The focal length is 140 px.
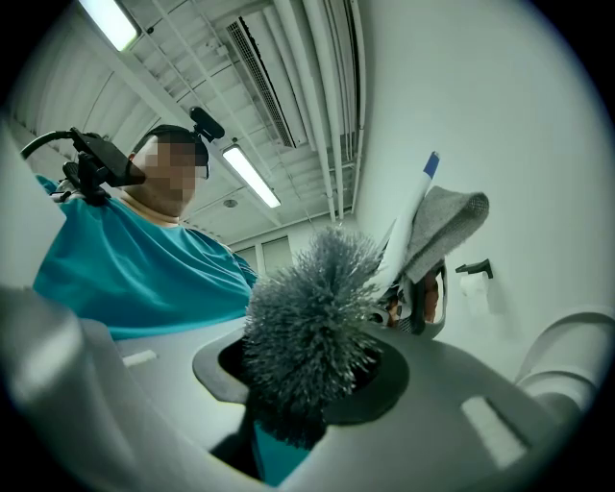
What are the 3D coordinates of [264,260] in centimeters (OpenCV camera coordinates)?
(-94.0, 47.0, 339.9)

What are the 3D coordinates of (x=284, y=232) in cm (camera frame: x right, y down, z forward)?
(-45.2, -22.6, 343.8)

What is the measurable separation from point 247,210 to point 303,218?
49.85 inches

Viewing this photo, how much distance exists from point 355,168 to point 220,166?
174.0 cm

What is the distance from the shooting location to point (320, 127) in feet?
3.737

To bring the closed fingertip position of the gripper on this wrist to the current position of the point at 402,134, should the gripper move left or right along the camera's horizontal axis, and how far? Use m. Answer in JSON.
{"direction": "right", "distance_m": 0.690}

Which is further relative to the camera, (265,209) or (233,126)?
(265,209)

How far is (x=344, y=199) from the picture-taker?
9.234 ft

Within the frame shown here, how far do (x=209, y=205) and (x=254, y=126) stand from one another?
1.635m

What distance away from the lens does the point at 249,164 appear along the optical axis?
57.40 inches

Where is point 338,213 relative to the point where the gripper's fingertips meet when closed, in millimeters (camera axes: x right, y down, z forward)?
(739, -632, 2839)

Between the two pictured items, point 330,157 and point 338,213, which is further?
point 338,213

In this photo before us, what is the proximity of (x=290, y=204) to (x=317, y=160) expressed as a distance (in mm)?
1077

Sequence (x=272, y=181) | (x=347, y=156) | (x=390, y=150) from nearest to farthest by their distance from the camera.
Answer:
(x=390, y=150) < (x=347, y=156) < (x=272, y=181)

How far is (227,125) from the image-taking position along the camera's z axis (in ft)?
3.999

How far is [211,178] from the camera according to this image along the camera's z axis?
1.869 m

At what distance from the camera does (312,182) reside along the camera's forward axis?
2.406 m

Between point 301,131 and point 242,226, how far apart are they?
2433 mm

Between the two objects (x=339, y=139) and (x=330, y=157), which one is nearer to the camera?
(x=339, y=139)

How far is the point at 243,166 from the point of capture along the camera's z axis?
1.461 metres

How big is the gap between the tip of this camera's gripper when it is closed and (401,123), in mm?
1233

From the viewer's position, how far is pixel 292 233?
3.364 m

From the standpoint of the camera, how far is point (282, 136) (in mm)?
1359

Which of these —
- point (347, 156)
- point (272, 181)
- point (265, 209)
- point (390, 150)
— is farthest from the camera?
point (265, 209)

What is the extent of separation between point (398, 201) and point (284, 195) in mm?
1928

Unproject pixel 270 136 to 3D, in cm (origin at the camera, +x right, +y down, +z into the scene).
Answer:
(-39.5, -124.8, 148.4)
